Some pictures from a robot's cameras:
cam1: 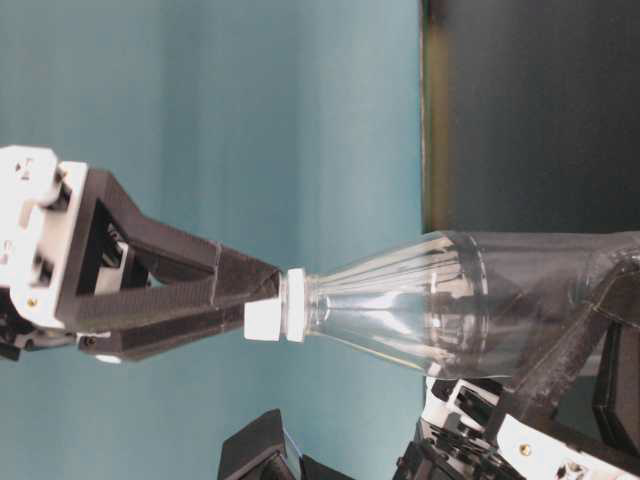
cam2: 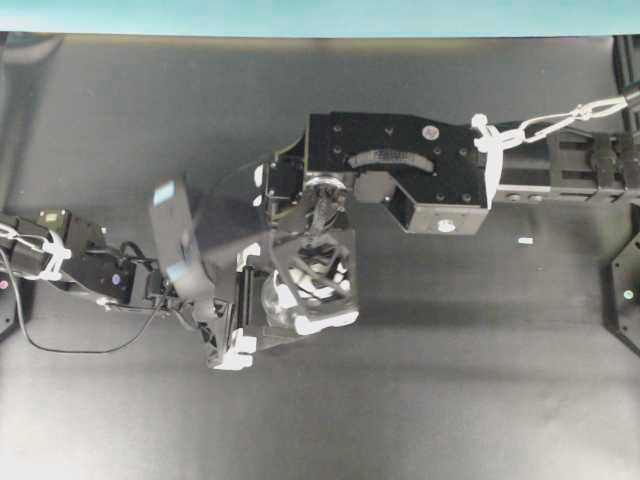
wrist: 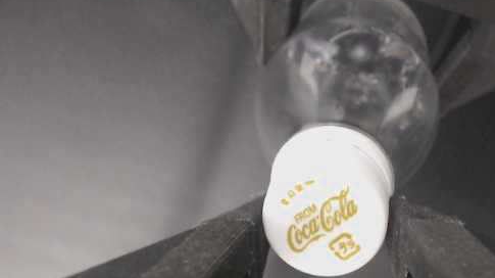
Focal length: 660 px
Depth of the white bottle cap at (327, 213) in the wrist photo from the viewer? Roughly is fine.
14 cm
